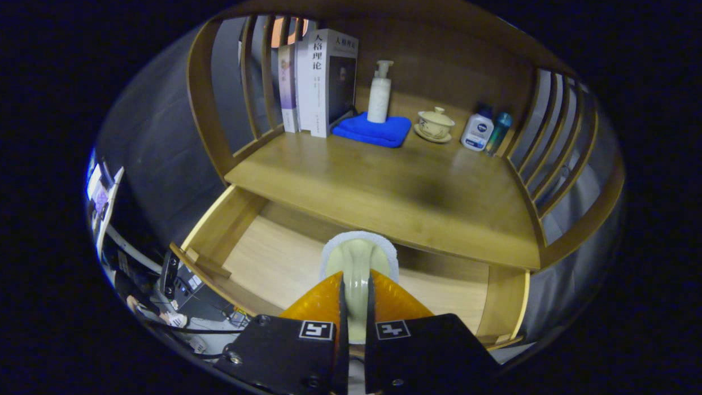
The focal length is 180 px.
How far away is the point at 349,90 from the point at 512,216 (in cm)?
44.4

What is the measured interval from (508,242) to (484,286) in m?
0.138

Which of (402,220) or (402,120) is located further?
(402,120)

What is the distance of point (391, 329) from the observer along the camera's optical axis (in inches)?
2.27

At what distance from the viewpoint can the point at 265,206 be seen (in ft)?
1.164

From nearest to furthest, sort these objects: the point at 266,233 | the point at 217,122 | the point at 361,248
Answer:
the point at 361,248 → the point at 217,122 → the point at 266,233

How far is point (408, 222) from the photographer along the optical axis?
19.9 centimetres

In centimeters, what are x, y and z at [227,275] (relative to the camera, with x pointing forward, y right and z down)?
(23.0, -21.6, 15.2)

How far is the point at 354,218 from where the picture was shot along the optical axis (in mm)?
203

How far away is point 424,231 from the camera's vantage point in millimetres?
190

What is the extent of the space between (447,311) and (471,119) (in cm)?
44.9

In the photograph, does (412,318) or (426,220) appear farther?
(426,220)

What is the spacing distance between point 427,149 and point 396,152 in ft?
0.249

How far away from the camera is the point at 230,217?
25.7cm

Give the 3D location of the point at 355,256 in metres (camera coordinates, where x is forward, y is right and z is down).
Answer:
(0.142, 0.003, 0.056)

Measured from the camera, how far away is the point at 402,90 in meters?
0.350

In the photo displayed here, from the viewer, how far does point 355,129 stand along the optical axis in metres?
0.336
